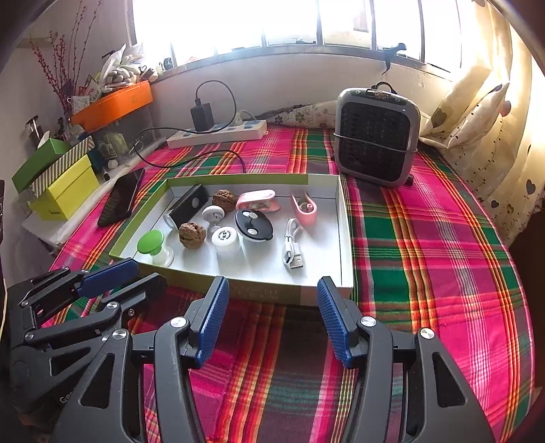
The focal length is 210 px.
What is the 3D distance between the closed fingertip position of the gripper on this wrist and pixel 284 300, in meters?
0.04

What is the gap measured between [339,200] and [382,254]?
7.4 cm

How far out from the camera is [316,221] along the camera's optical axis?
9.10 inches

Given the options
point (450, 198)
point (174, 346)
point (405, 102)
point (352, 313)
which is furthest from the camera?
point (450, 198)

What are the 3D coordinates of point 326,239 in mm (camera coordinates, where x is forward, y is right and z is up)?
(212, 58, -12)

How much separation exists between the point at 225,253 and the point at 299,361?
0.399 ft

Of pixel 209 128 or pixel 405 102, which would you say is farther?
pixel 209 128

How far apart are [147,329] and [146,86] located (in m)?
0.63

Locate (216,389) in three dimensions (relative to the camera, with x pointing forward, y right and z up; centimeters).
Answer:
(11.9, -4.1, -12.1)

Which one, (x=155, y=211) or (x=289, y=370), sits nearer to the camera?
(x=289, y=370)

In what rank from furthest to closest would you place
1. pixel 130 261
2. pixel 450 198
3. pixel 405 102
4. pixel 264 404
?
pixel 450 198 > pixel 405 102 > pixel 130 261 > pixel 264 404

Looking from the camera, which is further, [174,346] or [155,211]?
[155,211]

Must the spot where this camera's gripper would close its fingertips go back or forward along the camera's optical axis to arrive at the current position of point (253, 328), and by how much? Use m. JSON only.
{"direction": "forward", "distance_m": 0.026}

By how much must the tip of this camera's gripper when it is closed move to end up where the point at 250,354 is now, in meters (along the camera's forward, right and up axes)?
(0.010, -0.017, -0.060)

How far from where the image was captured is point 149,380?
4.71 inches

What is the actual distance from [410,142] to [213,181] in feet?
0.86

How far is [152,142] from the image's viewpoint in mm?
562

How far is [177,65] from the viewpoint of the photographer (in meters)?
0.44

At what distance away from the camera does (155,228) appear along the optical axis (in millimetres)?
252

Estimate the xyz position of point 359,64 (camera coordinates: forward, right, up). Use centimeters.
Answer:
(35.8, 21.5, 40.0)

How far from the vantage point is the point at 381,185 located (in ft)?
0.88

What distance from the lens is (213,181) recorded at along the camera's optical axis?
0.27m

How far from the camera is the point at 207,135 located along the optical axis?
44.2 cm

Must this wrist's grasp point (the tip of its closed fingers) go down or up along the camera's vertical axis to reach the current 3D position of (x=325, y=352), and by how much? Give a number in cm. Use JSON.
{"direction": "down", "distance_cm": 5.7}

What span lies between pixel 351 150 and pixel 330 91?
0.962 feet

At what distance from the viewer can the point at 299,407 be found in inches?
4.19

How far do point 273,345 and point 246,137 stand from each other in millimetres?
412
